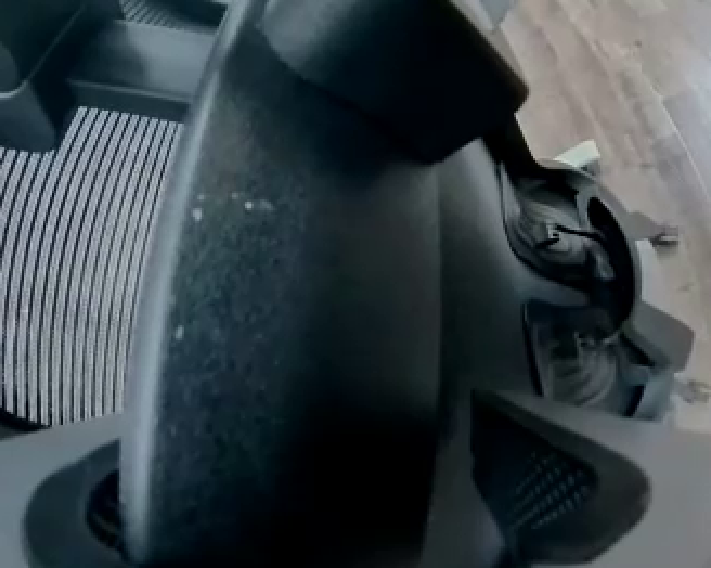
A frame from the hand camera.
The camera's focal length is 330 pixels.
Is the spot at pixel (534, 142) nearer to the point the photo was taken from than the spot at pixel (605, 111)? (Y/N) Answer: N
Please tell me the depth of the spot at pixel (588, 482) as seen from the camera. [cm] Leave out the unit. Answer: 7.4
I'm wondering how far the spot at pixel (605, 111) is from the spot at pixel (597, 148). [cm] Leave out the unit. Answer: 12.2
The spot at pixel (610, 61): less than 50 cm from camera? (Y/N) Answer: N
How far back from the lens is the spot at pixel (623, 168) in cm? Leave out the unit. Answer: 72.0
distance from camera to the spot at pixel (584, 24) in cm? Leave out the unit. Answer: 75.6
